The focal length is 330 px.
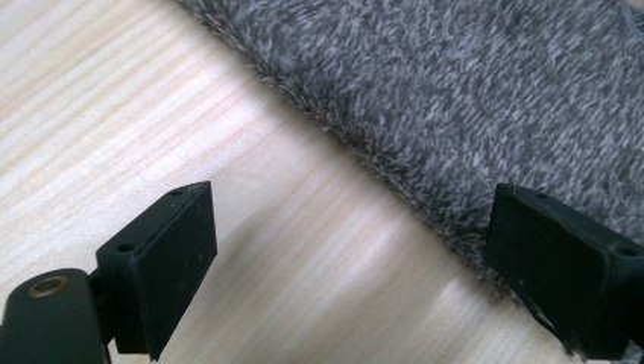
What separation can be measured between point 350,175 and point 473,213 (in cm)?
4.3

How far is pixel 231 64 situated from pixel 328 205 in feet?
0.223

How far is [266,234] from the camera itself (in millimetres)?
113

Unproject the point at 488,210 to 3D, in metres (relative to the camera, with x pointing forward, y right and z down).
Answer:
(0.105, 0.053, 0.009)

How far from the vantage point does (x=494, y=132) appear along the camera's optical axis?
0.383ft

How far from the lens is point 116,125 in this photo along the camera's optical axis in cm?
11.9

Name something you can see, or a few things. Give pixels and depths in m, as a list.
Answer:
- towel [456,97]: 0.119 m

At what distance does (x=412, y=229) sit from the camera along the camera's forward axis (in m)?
0.117

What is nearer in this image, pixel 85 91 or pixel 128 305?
pixel 128 305

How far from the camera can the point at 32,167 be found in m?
0.113

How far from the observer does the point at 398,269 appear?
0.113 meters

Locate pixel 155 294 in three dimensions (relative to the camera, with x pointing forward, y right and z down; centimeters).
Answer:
(6.5, -3.3, 2.2)

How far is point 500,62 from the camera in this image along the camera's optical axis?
125 mm

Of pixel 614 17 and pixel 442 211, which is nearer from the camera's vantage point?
pixel 442 211

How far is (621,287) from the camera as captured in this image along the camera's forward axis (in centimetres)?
5.8

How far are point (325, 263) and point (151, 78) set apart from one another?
0.314 feet

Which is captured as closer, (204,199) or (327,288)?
(204,199)

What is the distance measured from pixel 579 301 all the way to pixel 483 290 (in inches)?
2.06
